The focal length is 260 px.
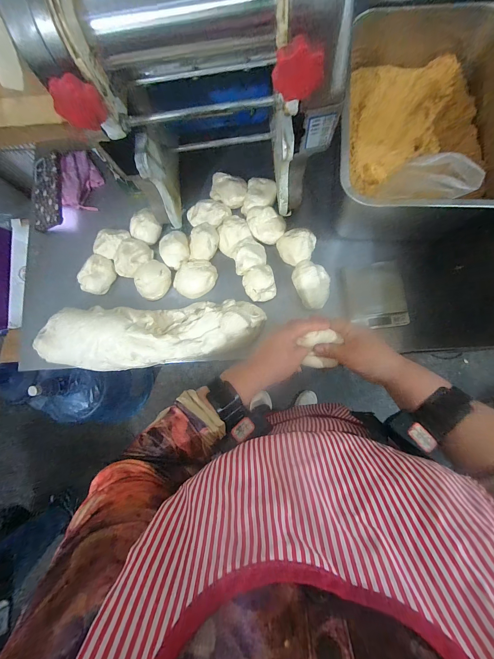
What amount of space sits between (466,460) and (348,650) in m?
0.24

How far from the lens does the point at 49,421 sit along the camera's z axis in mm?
948

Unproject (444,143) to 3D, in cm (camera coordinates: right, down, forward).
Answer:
(32.9, -30.9, 43.7)

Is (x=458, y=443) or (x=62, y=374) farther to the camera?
(x=62, y=374)

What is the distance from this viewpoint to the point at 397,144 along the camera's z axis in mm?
442

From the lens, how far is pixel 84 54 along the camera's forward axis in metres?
0.24

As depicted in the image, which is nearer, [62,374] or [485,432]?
[485,432]

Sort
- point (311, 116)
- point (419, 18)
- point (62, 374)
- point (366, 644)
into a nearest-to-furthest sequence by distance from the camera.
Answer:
point (366, 644), point (311, 116), point (419, 18), point (62, 374)

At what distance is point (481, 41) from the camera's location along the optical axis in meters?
0.42

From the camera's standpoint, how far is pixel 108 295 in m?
0.56

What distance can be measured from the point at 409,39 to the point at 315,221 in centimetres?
30.8

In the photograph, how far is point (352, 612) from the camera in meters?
0.15

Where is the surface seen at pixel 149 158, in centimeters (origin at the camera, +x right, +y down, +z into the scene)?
(-14.7, -25.7, 39.6)

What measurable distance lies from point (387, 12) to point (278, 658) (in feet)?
2.50

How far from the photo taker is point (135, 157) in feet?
1.26

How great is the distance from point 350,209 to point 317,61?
301 millimetres

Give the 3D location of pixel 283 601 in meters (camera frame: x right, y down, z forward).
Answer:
(0.022, 0.163, 0.157)

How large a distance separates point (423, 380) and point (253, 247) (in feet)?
1.14

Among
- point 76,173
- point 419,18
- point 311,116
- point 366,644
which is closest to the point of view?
point 366,644

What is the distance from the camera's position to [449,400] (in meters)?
0.30

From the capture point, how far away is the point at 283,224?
0.51 m

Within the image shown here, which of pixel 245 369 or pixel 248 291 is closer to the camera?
pixel 245 369

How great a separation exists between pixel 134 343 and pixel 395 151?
552mm
